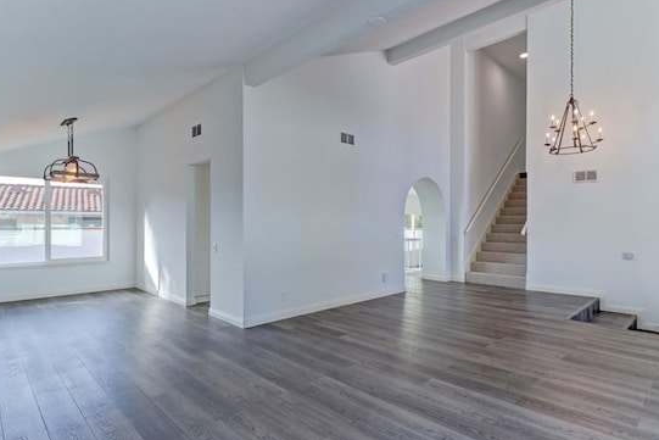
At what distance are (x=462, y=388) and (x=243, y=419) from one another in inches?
67.5

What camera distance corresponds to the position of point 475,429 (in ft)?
7.64

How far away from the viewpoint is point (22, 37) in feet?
7.63

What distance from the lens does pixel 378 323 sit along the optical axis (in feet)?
15.7

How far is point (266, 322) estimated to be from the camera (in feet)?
15.8

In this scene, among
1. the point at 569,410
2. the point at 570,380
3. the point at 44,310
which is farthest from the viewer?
the point at 44,310

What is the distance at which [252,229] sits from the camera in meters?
4.70

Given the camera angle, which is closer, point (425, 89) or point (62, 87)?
point (62, 87)

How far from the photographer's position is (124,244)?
741cm

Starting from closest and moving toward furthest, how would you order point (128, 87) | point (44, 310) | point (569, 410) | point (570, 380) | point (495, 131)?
point (569, 410) → point (570, 380) → point (128, 87) → point (44, 310) → point (495, 131)

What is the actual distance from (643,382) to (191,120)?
614cm

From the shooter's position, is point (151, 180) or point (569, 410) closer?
point (569, 410)

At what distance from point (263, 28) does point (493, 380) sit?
12.2 feet

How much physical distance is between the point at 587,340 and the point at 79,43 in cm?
547

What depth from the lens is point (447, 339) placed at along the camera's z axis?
162 inches

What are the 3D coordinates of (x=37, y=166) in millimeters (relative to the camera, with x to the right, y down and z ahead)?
(-5030, -917, 6504)

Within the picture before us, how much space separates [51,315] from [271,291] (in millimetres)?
3254

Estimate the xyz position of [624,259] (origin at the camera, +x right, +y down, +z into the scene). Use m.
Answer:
(4.81, 0.64, 5.82)

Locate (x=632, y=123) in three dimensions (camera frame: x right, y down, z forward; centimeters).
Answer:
(486, -153, 576)

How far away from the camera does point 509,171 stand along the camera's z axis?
380 inches

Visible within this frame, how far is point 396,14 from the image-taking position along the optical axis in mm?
2898

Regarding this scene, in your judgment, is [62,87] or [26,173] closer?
[62,87]

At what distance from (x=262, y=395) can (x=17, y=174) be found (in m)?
6.25
